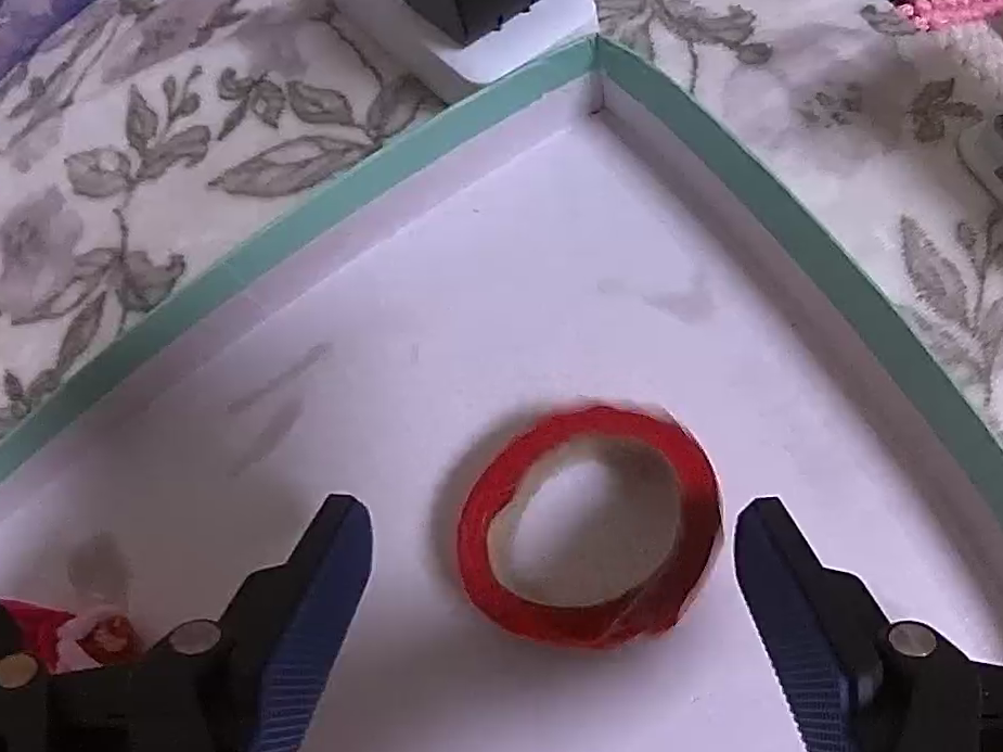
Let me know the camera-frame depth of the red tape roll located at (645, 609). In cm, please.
about 13.8cm
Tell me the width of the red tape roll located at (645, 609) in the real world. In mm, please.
about 57mm
